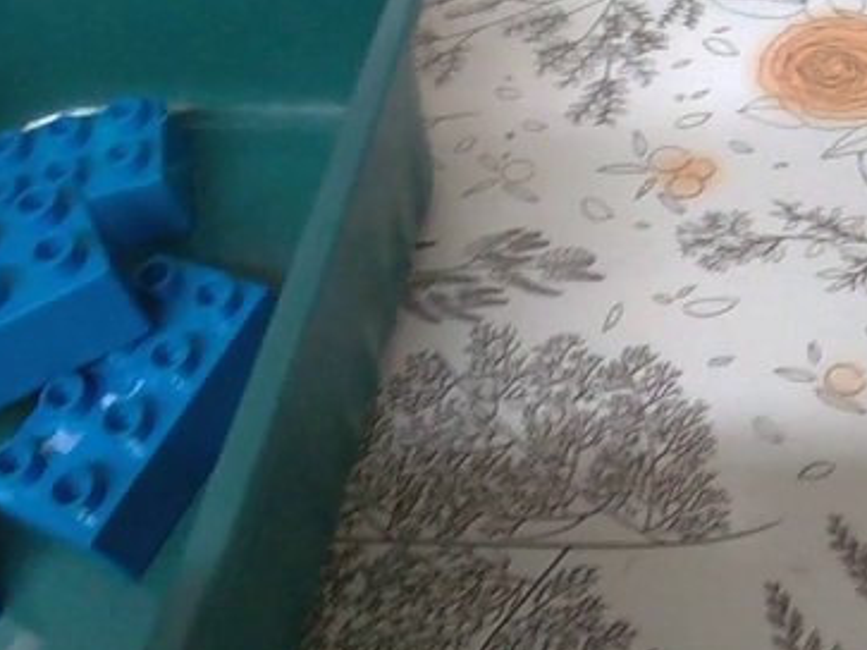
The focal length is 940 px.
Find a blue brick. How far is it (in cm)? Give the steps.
Location: (120, 443)
Edge pixels: (55, 533), (226, 274)
Size in pixels = sqrt((226 - 55)**2 + (533 - 274)**2) = 310 px
Real size ~ 6.1 cm
Distance from the camera = focal length * real size / size in pixels = 940 * 6.1 / 310 = 18.5 cm
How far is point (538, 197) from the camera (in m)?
0.228
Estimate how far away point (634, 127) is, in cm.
23.5
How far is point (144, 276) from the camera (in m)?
0.206
